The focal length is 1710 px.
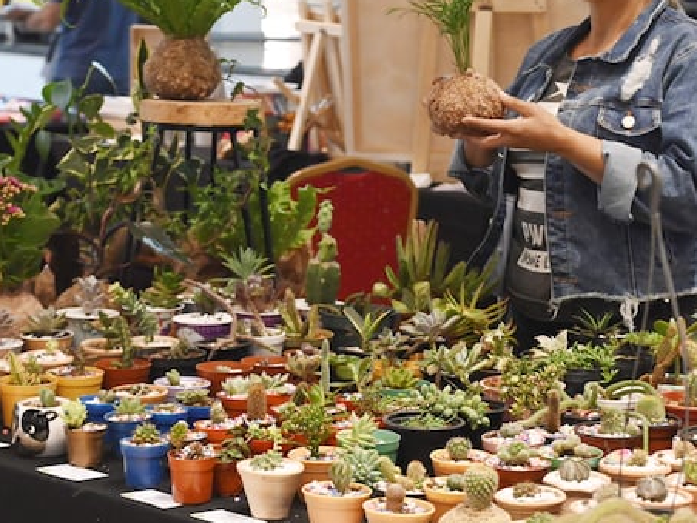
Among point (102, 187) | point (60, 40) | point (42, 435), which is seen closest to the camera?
point (42, 435)

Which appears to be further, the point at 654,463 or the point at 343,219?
the point at 343,219

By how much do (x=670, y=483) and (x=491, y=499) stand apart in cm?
21

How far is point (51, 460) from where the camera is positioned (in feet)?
7.61

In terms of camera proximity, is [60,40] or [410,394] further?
[60,40]

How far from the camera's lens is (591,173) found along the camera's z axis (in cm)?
248

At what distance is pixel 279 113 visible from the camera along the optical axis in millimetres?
5781

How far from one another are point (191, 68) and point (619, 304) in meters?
0.96

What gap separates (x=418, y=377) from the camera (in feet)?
8.09

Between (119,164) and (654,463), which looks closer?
(654,463)

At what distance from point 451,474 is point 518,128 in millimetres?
666

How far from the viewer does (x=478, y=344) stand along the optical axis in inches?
98.1

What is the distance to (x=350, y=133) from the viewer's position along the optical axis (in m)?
5.02

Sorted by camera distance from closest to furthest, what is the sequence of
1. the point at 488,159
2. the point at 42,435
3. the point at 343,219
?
the point at 42,435
the point at 488,159
the point at 343,219

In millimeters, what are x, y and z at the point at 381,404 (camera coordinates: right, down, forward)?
(44, 191, 2272)

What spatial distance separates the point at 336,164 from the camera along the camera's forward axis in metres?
4.38

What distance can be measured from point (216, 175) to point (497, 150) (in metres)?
0.70

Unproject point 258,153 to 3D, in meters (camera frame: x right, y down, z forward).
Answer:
(-0.17, -0.21, 3.29)

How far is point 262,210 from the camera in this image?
323 cm

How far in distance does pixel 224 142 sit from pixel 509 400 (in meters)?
2.71

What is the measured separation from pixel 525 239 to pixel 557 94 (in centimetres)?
24

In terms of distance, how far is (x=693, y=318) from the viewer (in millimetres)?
2597

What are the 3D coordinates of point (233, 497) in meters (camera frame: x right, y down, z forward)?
(-0.14, 0.29, 2.12)
